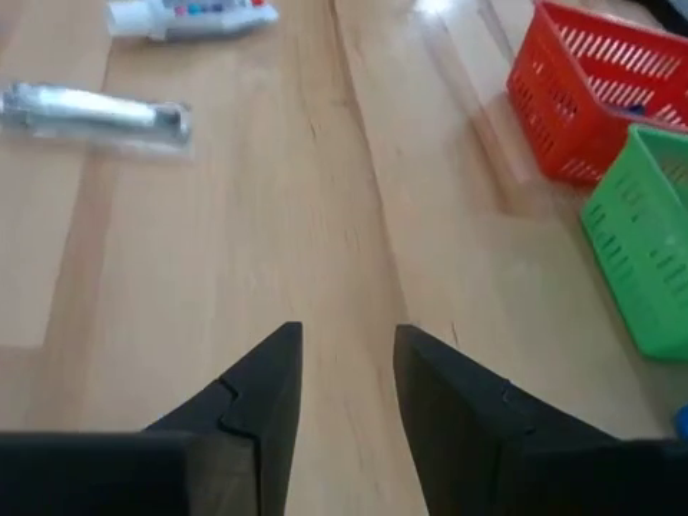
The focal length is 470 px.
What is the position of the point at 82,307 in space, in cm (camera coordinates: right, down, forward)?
(-9.3, 1.8, 15.9)

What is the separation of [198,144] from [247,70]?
6.8 cm

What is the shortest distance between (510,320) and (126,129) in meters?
0.197

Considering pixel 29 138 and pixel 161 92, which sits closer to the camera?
pixel 29 138

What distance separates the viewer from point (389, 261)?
0.710 feet

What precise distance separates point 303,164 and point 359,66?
104 mm

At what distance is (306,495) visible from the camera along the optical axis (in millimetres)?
150

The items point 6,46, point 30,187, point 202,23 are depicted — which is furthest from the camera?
point 202,23

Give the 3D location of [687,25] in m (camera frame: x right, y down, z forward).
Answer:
(0.352, -0.239, 0.499)

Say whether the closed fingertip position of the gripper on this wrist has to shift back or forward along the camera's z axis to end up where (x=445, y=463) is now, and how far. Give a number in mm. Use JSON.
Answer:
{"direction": "back", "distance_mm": 32}

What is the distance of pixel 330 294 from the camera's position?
0.196 metres

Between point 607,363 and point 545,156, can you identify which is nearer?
point 607,363

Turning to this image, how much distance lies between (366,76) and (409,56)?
49mm

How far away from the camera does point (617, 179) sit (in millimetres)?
247

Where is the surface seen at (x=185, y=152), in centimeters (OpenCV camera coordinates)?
(-7.4, -4.9, 21.4)

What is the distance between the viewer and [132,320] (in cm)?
16.3

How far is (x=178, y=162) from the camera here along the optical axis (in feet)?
0.685

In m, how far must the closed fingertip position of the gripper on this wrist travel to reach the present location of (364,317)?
0.086

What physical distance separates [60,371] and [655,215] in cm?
25.4

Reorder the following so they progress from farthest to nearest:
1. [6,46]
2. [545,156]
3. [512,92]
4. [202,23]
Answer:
[512,92]
[545,156]
[202,23]
[6,46]

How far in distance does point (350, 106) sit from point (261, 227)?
0.109 meters

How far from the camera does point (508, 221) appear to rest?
25.9 centimetres

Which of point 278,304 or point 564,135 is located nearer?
point 278,304

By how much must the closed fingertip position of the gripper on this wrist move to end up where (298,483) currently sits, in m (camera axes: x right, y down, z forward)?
(-0.018, 0.055, 0.042)

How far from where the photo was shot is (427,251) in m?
0.228

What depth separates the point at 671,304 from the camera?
21.4cm

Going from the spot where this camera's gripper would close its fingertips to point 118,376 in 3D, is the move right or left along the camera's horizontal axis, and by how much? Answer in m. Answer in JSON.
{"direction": "left", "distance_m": 0.079}
